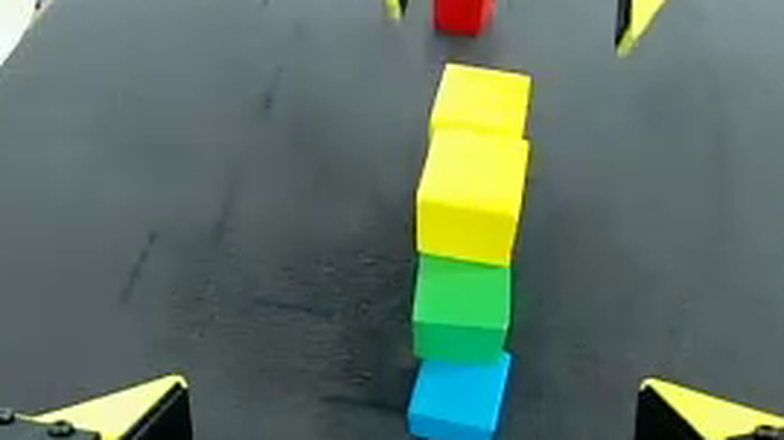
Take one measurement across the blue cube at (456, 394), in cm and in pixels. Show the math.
Physical span ≈ 2.9 cm
Endpoints: (417, 386), (500, 404)
Apparent span = √((500 - 417)² + (404 - 386)²) = 85 px
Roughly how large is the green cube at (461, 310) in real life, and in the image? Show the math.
Physical span ≈ 2.9 cm
Endpoints: (416, 306), (509, 316)
Apparent span = √((509 - 416)² + (316 - 306)²) = 94 px
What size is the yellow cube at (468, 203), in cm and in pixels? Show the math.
Physical span ≈ 4.0 cm
Endpoints: (460, 256), (480, 132)
Apparent span = √((480 - 460)² + (256 - 132)²) = 126 px
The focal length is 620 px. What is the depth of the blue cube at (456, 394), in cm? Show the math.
Distance from the camera = focal length × physical span / apparent span = 620 × 2.9 / 85 = 21.2 cm
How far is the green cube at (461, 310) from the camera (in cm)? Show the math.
Distance from the camera = focal length × physical span / apparent span = 620 × 2.9 / 94 = 19.1 cm
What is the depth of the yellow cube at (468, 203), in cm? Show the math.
Distance from the camera = focal length × physical span / apparent span = 620 × 4.0 / 126 = 19.7 cm
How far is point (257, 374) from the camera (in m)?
0.234
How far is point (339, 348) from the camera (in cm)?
24.3
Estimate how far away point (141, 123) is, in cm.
32.5
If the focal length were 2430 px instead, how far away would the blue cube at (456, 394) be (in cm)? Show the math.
Distance from the camera = focal length × physical span / apparent span = 2430 × 2.9 / 85 = 82.9 cm
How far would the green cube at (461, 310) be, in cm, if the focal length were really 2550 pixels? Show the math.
Distance from the camera = focal length × physical span / apparent span = 2550 × 2.9 / 94 = 78.7 cm
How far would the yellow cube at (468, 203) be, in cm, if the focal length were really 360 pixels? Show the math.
Distance from the camera = focal length × physical span / apparent span = 360 × 4.0 / 126 = 11.4 cm
